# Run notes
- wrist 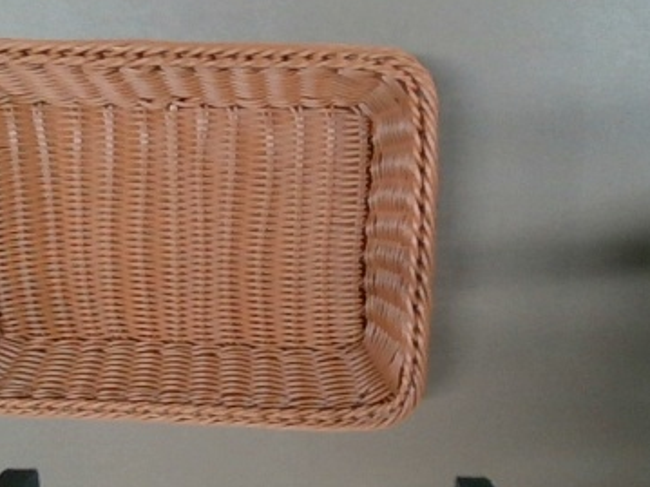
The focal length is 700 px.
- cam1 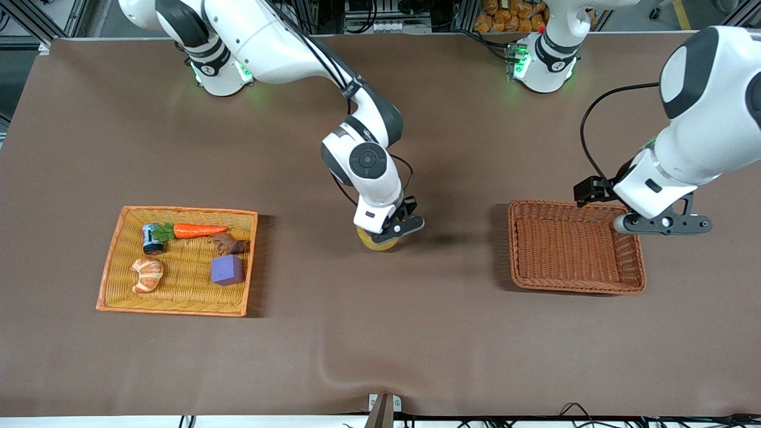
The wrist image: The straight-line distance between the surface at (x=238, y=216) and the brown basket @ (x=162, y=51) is 0.128 m.
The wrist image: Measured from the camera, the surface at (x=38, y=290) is 0.506 m away.
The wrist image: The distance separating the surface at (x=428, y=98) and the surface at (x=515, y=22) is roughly 0.101 m.
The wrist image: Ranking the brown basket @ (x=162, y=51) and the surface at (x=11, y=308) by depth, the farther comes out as the surface at (x=11, y=308).
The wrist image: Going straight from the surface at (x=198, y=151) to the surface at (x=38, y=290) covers 0.159 m.
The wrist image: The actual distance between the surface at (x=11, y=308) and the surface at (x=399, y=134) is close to 0.308 m.
